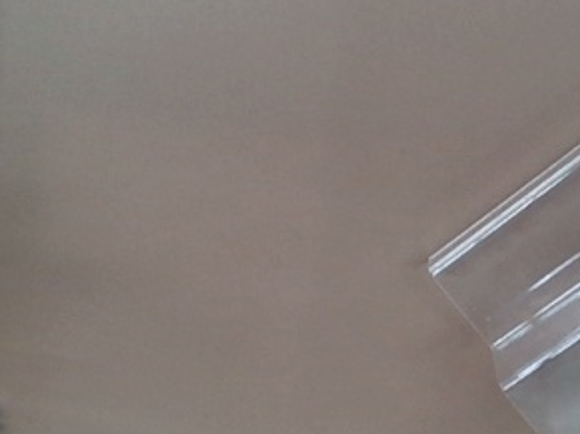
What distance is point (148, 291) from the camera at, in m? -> Roughly 0.646 m.
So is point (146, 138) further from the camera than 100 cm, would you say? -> No.
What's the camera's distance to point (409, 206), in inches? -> Roughly 23.0 in.
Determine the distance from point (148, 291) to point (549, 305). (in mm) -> Roughly 314 mm.
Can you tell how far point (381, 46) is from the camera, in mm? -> Roughly 559 mm.
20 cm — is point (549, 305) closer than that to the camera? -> No.
